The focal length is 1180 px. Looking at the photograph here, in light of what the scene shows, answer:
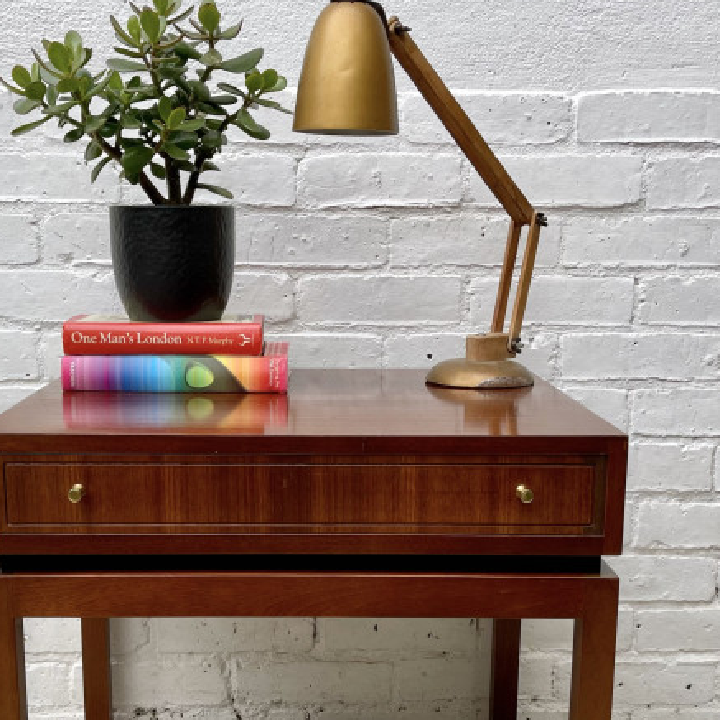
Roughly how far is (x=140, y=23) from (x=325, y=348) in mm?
573

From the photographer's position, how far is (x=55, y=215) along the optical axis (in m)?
1.74

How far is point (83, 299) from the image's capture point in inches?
69.3

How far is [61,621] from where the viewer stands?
71.7 inches

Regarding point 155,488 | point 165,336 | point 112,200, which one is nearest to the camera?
point 155,488

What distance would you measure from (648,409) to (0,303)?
99 centimetres

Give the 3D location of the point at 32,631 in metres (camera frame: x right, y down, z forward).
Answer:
(-0.52, 0.43, 1.81)

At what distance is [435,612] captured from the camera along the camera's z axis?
1.20 meters

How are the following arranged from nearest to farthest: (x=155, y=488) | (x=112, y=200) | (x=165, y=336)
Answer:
(x=155, y=488)
(x=165, y=336)
(x=112, y=200)

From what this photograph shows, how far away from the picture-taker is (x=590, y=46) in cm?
179

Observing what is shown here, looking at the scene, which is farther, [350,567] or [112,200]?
[112,200]

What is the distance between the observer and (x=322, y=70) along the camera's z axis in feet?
4.39

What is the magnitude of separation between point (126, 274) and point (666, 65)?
866 millimetres

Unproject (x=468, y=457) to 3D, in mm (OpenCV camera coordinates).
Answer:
(109, 98, 1187)

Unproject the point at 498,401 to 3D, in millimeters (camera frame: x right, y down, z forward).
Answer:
(163, 50, 1408)

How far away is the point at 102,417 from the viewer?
1.25m

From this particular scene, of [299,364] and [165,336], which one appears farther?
[299,364]

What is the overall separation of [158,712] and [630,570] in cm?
78

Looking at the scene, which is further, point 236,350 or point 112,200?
point 112,200

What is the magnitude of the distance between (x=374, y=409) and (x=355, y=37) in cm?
41

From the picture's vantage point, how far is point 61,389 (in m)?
1.43

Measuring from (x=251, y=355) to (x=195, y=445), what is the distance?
0.82ft

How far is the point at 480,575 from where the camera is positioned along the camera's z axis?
1.20 m
